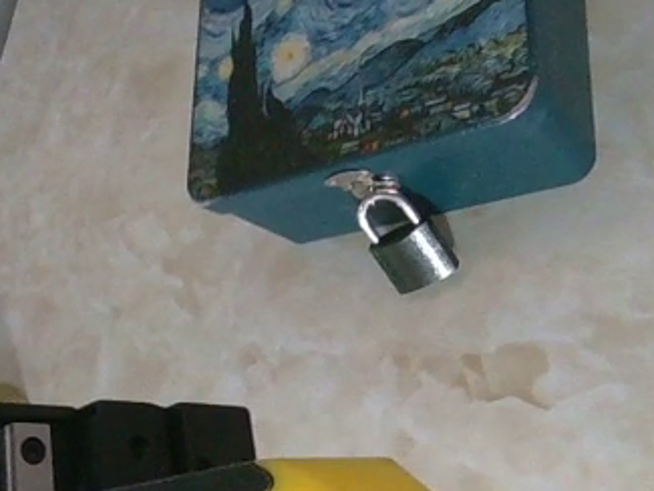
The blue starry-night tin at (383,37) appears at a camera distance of 33.2 cm.
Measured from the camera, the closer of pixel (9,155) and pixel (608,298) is pixel (608,298).
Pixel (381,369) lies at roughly 37.6 cm from the camera.
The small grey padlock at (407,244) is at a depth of 35.5 cm.
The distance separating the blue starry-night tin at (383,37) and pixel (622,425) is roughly 18.3 cm.
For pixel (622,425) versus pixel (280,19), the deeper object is pixel (280,19).
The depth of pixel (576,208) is 34.2 cm.
